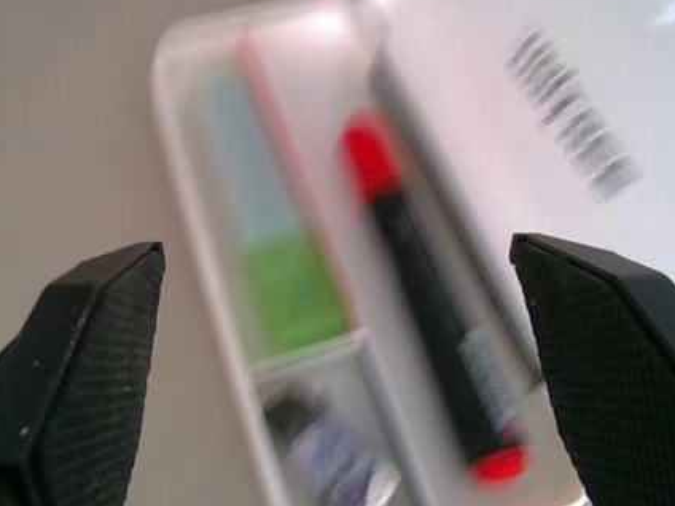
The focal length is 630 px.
* **depth reading for the light green marker near (271, 261):** 21.8 cm
* **the red marker near (424, 280) range from camera:** 20.7 cm
* **larger camera distance pixel (93, 290) or pixel (174, 121):** Pixel (174, 121)
* **measured distance the light green marker near (271, 261) to the red marker near (424, 280):** 5.2 cm
* **range pixel (561, 414) to pixel (144, 108):** 20.1 cm
* **measured depth of pixel (144, 108):** 24.2 cm
* **pixel (569, 274) distance from viewpoint:** 9.0 cm
* **camera proximity pixel (263, 333) vs pixel (561, 414):** Pixel (561, 414)
